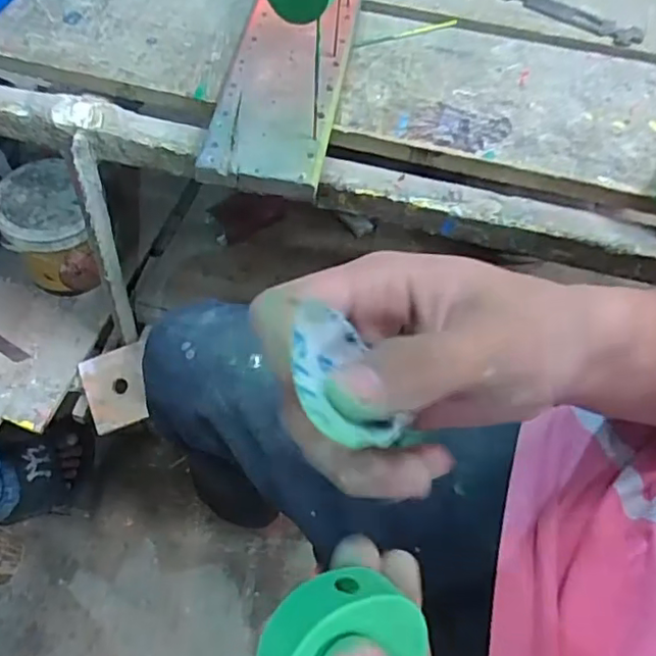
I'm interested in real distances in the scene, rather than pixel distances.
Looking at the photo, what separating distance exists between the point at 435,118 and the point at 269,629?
0.444m

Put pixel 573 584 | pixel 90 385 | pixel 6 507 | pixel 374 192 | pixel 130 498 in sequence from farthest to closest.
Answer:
pixel 130 498
pixel 6 507
pixel 90 385
pixel 374 192
pixel 573 584

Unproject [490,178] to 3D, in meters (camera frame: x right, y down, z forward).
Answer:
(0.118, -0.113, 0.499)

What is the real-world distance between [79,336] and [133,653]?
44.1 cm

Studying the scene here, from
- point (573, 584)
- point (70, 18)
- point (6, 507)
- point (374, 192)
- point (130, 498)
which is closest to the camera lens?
point (573, 584)

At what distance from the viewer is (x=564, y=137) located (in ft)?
1.683

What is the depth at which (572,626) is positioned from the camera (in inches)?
12.65

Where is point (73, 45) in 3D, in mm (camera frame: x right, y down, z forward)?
(-227, -250, 528)

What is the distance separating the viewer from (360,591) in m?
0.148

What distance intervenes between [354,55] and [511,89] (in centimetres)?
13.3

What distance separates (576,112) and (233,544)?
709mm

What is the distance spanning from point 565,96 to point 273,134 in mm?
249

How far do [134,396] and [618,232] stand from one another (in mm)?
509

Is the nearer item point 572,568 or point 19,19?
point 572,568

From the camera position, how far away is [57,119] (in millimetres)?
492

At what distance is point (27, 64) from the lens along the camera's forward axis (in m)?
0.510

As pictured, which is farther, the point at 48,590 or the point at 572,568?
the point at 48,590

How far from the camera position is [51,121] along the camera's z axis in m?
0.494

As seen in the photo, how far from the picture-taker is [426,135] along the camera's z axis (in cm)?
49.7

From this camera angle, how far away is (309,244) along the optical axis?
81.1 cm

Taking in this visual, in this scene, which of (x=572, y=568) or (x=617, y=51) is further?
(x=617, y=51)

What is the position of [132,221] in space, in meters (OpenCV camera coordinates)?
(-0.267, -0.142, 0.811)

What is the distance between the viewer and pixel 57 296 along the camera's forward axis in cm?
76.9
